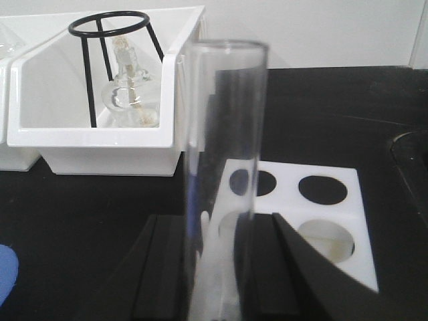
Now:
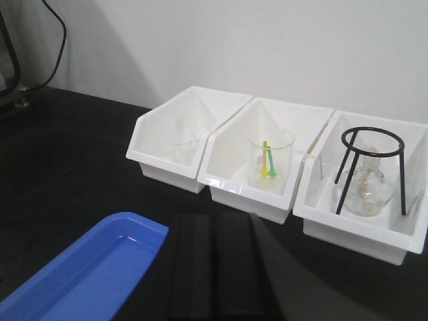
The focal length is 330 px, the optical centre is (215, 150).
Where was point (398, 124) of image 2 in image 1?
[165, 13]
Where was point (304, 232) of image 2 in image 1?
[54, 171]
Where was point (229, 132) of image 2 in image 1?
out of view
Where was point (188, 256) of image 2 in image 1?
on the gripper
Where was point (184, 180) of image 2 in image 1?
out of view
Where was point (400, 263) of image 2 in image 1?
[172, 172]
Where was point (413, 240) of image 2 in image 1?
[161, 131]
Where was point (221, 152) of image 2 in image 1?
out of view
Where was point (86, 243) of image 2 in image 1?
out of view
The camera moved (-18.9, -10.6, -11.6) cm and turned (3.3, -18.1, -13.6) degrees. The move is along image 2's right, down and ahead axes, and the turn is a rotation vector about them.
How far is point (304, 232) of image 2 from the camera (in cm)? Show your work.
Same point in image 1: (54, 171)
Lens distortion: small
Without the rotation = (54, 171) rotated by (-3.3, 18.1, 13.6) degrees = (166, 164)
Disparity in x = 166 - 304 = -138 px
Pixels from centre = 166 - 215 = -49 px
Depth = (focal length * move right - pixels from centre * move ahead) / disparity = (330 * (-18.9) - (-49) * (-11.6)) / (-138) = (-6237 - 568.4) / (-138) = -6805.4 / (-138) = 49.3 cm
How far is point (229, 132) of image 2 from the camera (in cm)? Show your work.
Same point in image 1: out of view, so can't triangulate
Estimated depth ≈ 56.9 cm
